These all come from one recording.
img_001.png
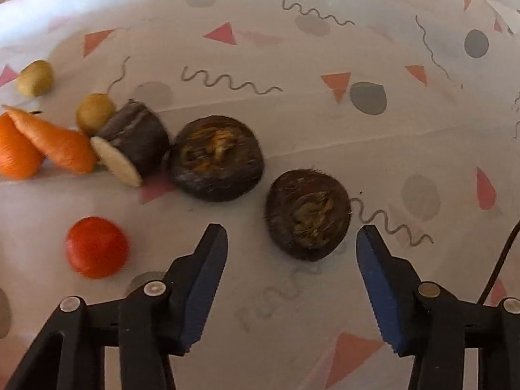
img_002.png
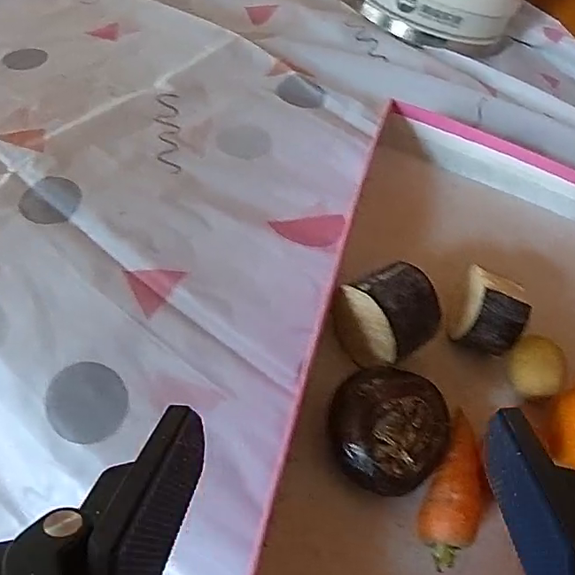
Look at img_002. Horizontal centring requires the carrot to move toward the left.
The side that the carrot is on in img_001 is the left.
